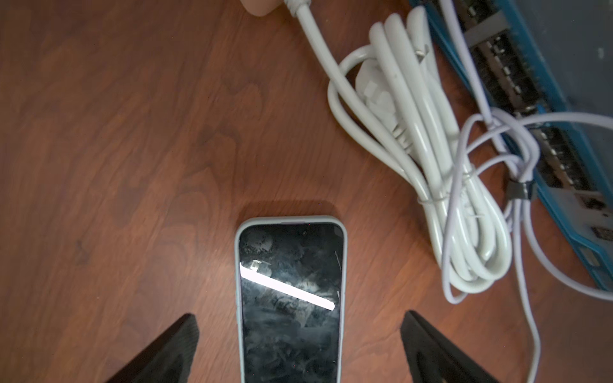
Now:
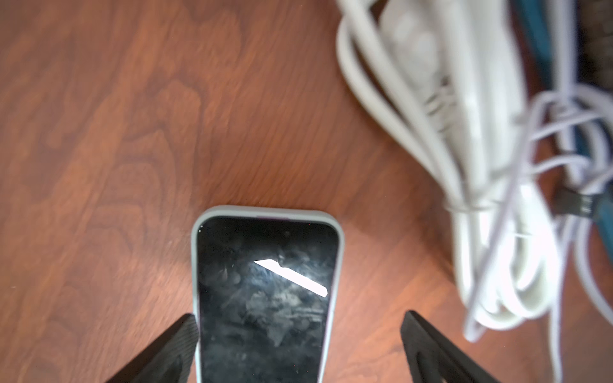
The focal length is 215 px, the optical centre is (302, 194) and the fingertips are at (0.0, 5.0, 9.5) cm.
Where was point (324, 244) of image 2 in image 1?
[333, 239]
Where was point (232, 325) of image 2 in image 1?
[267, 312]
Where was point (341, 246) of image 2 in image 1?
[345, 241]
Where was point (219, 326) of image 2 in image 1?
[256, 314]
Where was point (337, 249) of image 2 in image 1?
[343, 243]
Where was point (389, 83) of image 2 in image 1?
[366, 121]
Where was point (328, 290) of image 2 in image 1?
[339, 277]
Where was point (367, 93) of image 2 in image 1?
[352, 128]
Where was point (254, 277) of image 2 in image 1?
[282, 270]
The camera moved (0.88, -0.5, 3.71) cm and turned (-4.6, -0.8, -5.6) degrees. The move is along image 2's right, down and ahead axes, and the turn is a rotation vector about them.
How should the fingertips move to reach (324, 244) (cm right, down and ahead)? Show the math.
Same point in image 1: (333, 239)
Lens distortion: small
Corrected for the turn = (333, 239) rotated by (4.6, 0.8, 5.6) degrees = (332, 224)
Parallax in y = 224 − 244 = -20 px
Pixels from centre = 224 − 194 = 30 px
Depth = (focal length × move down − pixels from centre × move ahead) / parallax = (215 × (-0.5) − 30 × 3.71) / (-20) = (-107.5 − 111.3) / (-20) = -218.8 / (-20) = 10.9 cm
Right of the camera ≈ 1.1 cm
Down from the camera ≈ 2.3 cm
From the fingertips = (right, down, depth) − fingertips = (1.1, 2.3, 10.9) − (0.0, 5.0, 9.5) = (1.1, -2.7, 1.4) cm
Is that point where the fingertips would close? no
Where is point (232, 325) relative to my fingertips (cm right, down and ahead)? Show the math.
Same point in image 1: (267, 312)
Lens distortion: small
Corrected for the turn = (267, 312) rotated by (4.6, 0.8, 5.6) degrees = (261, 287)
Parallax in y = 287 − 325 = -38 px
Pixels from centre = 287 − 194 = 93 px
Depth = (focal length × move down − pixels from centre × move ahead) / parallax = (215 × (-0.5) − 93 × 3.71) / (-38) = (-107.5 − 345.03) / (-38) = -452.53 / (-38) = 11.9 cm
Right of the camera ≈ -3.9 cm
Down from the camera ≈ 6.7 cm
From the fingertips = (right, down, depth) − fingertips = (-3.9, 6.7, 11.9) − (0.0, 5.0, 9.5) = (-3.9, 1.7, 2.4) cm
Is that point where the fingertips would close? no
